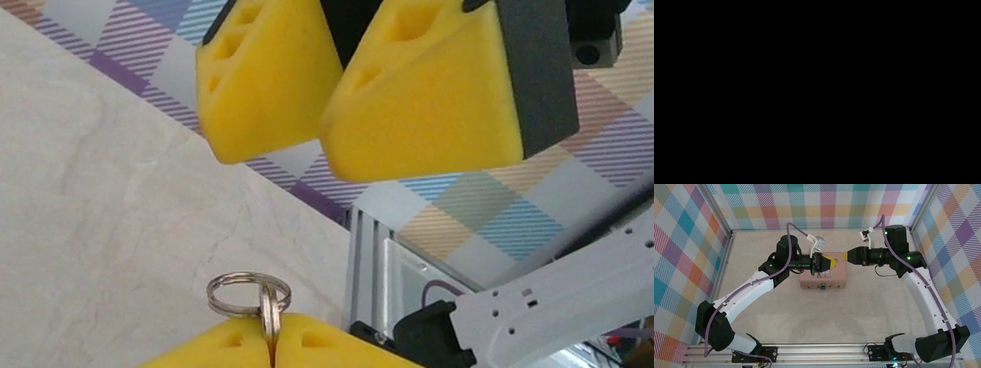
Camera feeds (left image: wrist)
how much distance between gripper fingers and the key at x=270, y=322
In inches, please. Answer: 0.5 inches
